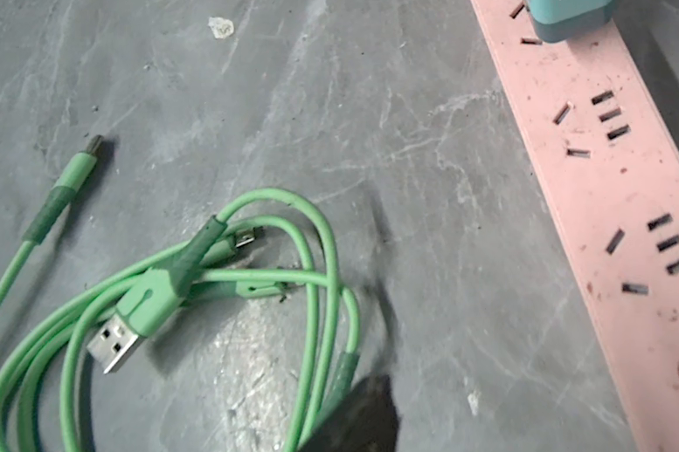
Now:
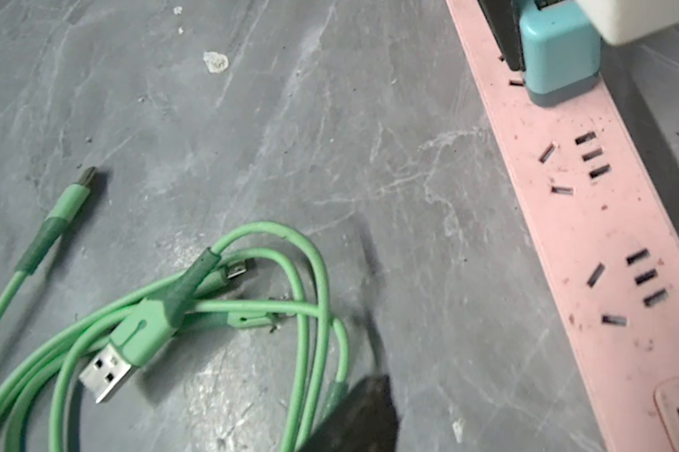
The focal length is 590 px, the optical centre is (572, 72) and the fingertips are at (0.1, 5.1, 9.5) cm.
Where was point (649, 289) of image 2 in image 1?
[673, 256]
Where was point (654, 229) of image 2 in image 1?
[678, 194]
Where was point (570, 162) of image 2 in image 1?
[586, 123]
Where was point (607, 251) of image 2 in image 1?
[627, 217]
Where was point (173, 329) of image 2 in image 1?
[180, 299]
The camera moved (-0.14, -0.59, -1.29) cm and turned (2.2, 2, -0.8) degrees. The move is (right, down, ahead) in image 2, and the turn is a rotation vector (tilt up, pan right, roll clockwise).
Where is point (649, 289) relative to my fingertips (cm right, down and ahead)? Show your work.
In image 1: (673, 256)
Lens distortion: small
Corrected for the turn = (673, 256) rotated by (-2.2, -2, 0.8) degrees = (650, 281)
Parallax in y = 281 − 289 = -8 px, too small to triangulate
Estimated depth ≈ 18.0 cm
Right of the camera ≈ 2.3 cm
Down from the camera ≈ 6.2 cm
Offset = (right, down, depth) − fingertips = (2.3, 6.2, 18.0) − (0.1, 5.1, 9.5) = (2.2, 1.1, 8.5) cm
Between the fingers? no
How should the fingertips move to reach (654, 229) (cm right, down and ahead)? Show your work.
In image 1: (678, 194)
Lens distortion: small, but non-square pixels can throw off triangulation
Estimated depth ≈ 18.9 cm
Right of the camera ≈ 2.6 cm
Down from the camera ≈ 4.7 cm
Offset = (right, down, depth) − fingertips = (2.6, 4.7, 18.9) − (0.1, 5.1, 9.5) = (2.5, -0.4, 9.4) cm
Between the fingers? no
